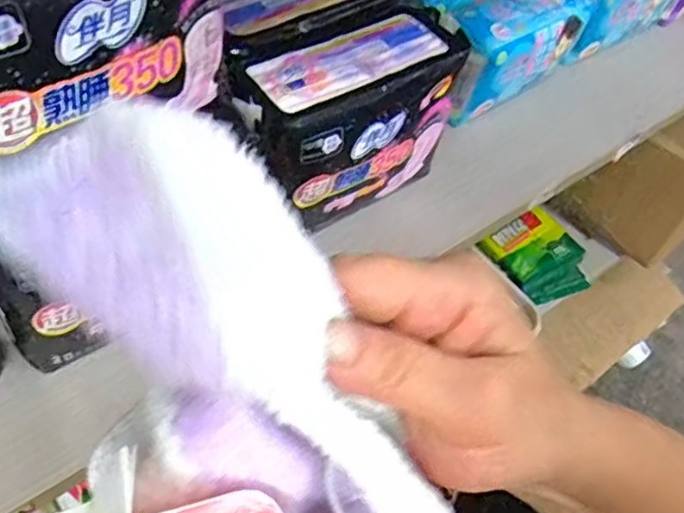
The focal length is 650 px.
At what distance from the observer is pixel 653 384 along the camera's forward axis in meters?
1.344

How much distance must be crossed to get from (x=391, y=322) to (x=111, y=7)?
189mm

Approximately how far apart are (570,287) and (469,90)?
1.462 ft

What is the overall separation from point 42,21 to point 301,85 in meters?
0.180

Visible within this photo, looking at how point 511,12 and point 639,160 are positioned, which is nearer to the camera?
point 511,12

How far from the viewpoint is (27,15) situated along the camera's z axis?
255 mm

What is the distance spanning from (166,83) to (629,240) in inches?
31.35

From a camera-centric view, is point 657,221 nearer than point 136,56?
No

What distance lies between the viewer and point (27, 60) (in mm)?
265

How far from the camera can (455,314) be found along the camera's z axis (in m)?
0.196

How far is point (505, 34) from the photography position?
1.788 feet

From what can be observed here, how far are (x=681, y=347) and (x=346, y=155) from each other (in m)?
1.230

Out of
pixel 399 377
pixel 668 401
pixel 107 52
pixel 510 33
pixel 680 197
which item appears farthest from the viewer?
pixel 668 401

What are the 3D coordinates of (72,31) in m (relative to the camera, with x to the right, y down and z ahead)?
(-0.113, -0.095, 0.272)

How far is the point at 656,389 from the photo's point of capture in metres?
1.341

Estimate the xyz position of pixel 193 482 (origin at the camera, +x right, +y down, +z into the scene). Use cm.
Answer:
(-4.5, 6.8, 19.4)

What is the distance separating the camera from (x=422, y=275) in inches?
7.78

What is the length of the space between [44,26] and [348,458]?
0.208 metres

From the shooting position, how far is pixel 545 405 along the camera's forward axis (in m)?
0.193

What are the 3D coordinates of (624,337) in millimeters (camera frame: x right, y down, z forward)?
(428, 123, 990)

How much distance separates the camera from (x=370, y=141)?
0.447 meters

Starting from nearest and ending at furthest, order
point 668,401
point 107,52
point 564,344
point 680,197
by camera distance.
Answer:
point 107,52 < point 680,197 < point 564,344 < point 668,401

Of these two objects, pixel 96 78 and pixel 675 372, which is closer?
pixel 96 78
